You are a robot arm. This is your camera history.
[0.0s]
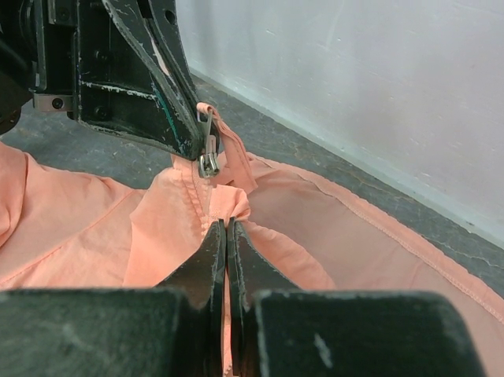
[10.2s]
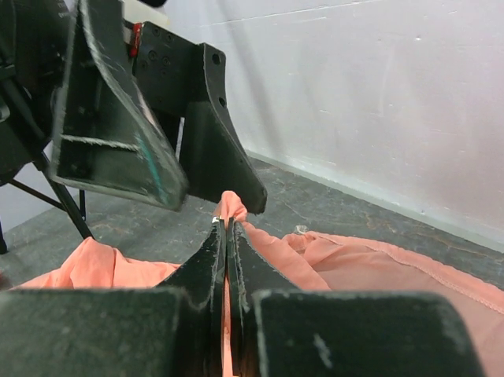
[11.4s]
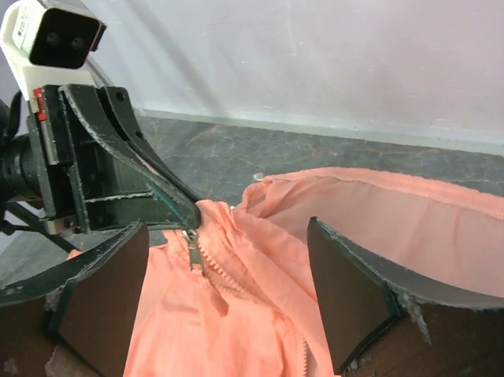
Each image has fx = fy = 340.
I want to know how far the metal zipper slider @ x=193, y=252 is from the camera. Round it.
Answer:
Close to 9 inches.
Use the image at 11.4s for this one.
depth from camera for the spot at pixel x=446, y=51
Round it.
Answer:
Its depth is about 13 inches.
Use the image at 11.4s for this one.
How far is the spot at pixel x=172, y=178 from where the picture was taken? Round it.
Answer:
Depth: 9 inches.
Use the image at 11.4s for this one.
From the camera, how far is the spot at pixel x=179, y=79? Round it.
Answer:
25 inches from the camera.
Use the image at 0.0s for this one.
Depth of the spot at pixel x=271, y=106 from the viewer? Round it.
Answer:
Looks like 21 inches.
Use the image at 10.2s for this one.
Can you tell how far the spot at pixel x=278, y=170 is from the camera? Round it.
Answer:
It's about 23 inches away.
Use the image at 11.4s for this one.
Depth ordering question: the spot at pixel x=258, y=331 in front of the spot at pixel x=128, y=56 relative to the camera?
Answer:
Yes.
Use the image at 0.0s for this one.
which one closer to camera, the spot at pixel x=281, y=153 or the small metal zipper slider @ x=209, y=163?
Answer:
The nearer one is the small metal zipper slider @ x=209, y=163.
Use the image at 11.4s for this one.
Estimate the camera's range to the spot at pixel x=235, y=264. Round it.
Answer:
8 inches.
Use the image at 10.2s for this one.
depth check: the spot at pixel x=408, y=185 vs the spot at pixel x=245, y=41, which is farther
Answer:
The more distant is the spot at pixel x=245, y=41.
